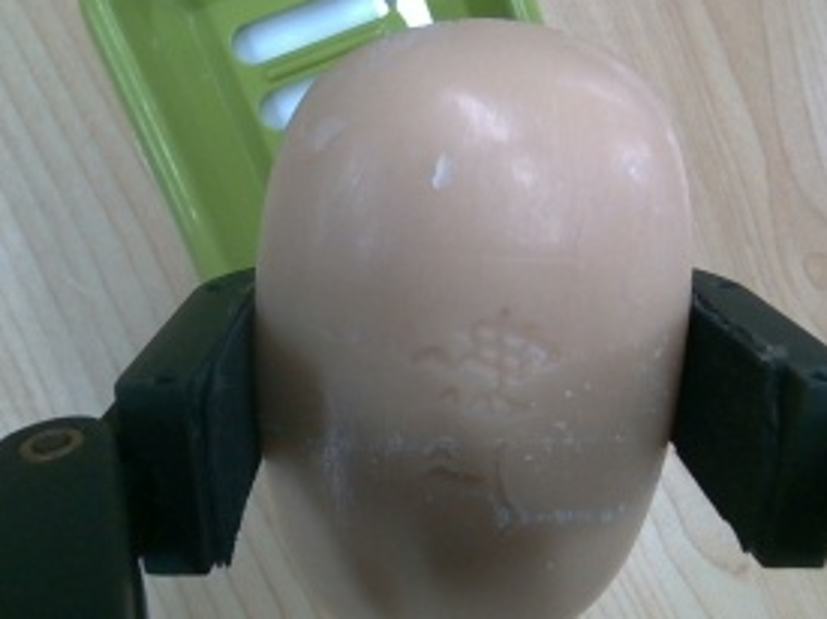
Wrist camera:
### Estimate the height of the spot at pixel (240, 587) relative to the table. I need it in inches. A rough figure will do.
Its height is 0 inches.

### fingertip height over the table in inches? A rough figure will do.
The drop is 3 inches.

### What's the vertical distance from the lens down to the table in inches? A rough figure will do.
It's 7 inches up.

